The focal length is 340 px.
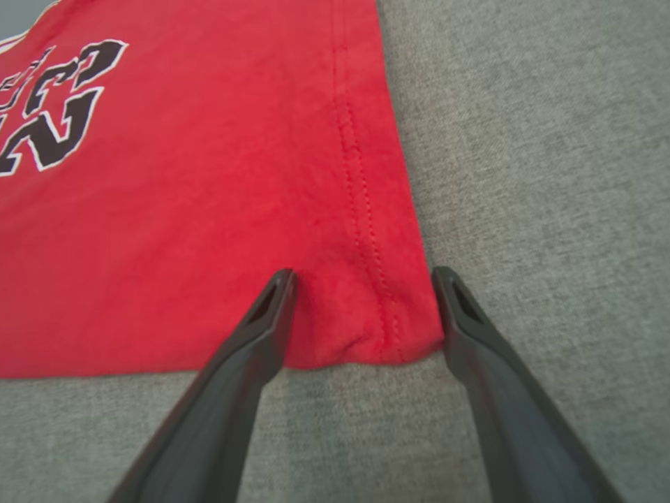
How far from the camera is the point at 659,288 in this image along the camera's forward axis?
0.255 ft

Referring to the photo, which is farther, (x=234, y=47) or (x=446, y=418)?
(x=234, y=47)

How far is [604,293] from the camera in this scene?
0.081m

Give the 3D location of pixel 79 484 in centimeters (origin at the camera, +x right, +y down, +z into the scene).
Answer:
(-8.1, 7.4, 10.9)

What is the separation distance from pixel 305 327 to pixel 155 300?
56mm

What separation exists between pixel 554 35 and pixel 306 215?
0.102m

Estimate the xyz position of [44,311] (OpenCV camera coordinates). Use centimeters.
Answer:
(-11.1, 2.3, 13.4)

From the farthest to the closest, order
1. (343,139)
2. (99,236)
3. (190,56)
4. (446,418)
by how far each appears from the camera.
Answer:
(190,56)
(99,236)
(343,139)
(446,418)

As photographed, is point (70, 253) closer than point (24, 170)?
Yes

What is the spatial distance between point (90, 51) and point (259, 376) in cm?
22.1

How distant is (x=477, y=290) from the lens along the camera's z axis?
0.091 m

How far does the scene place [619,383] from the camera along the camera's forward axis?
74 millimetres

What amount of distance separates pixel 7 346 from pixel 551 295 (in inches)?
7.54

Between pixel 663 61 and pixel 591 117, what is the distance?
30 millimetres

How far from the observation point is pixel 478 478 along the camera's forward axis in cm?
7.7

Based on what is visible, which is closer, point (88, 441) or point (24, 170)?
point (88, 441)

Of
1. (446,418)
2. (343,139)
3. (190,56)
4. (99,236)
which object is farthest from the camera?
(190,56)

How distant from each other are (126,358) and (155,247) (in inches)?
1.51

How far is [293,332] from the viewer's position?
3.99 inches

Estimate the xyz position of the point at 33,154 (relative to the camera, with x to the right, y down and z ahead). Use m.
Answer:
(-0.150, -0.048, 0.173)

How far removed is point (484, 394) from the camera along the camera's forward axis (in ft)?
0.222

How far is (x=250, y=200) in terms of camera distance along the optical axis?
4.75 inches

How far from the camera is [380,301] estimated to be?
9.5 centimetres
